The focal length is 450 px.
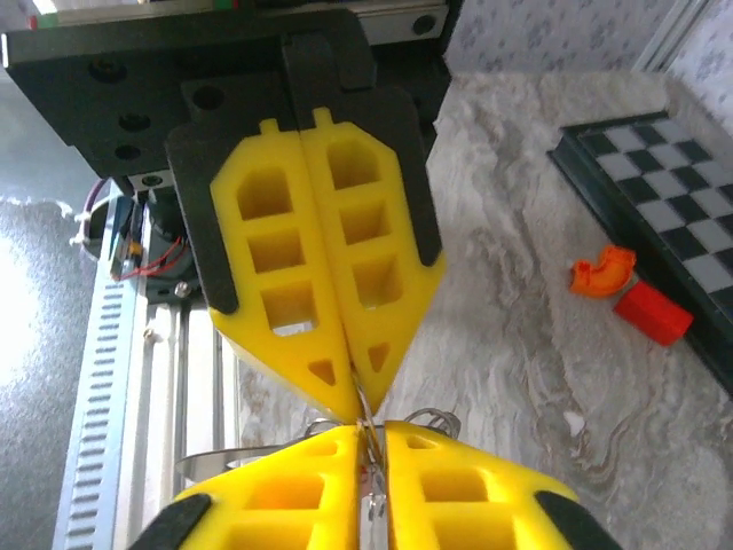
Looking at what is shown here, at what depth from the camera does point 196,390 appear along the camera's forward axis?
382mm

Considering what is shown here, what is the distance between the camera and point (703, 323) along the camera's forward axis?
0.438m

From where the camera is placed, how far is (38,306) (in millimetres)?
408

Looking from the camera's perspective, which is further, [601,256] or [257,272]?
[601,256]

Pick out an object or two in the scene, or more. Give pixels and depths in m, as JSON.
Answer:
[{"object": "aluminium rail", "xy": [109, 345], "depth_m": 0.395}, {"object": "folded chessboard", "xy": [676, 195], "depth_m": 0.518}]

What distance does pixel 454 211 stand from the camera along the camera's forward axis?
523 mm

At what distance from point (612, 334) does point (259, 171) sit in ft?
1.511

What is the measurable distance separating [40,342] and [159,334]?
0.101 meters

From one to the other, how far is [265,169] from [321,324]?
0.034 m

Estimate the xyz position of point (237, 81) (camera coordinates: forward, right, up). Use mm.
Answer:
(96, -28, 42)

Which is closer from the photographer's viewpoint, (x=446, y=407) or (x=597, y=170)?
(x=446, y=407)

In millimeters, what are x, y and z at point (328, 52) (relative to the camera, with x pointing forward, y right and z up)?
(94, -8, 47)

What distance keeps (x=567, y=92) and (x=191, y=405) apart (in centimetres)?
67.2

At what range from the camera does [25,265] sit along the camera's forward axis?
1.405ft

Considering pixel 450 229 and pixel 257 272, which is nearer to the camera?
pixel 257 272

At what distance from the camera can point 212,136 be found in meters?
0.089

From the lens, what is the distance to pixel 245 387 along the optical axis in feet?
1.268

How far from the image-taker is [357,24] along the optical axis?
0.321ft
